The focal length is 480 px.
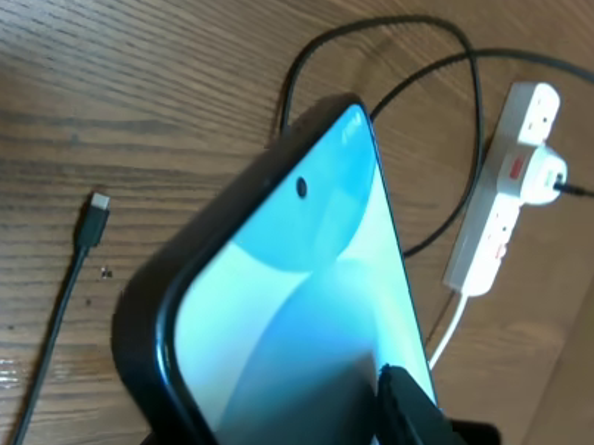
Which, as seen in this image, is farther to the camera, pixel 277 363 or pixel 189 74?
pixel 189 74

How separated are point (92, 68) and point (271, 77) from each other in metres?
0.103

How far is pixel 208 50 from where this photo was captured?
254 mm

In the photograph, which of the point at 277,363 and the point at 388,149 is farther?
the point at 388,149

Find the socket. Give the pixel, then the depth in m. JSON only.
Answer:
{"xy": [497, 209], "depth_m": 0.449}

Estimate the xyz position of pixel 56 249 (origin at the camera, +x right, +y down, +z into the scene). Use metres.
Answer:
(-0.120, 0.014, 0.236)

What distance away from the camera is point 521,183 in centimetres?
41.3

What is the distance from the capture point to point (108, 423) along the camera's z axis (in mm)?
285

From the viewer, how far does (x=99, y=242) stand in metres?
0.248

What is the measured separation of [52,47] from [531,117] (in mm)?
395

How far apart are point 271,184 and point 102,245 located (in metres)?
0.208

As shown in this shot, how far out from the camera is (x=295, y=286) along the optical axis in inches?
2.84

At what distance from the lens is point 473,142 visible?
43.5cm

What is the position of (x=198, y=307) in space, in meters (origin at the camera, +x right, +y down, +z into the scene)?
(-0.011, 0.010, 0.054)

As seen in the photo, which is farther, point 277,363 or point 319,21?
point 319,21

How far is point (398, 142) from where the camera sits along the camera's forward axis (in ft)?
1.220

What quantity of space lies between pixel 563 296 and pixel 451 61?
0.490 metres

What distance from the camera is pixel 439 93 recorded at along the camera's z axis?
0.385 metres
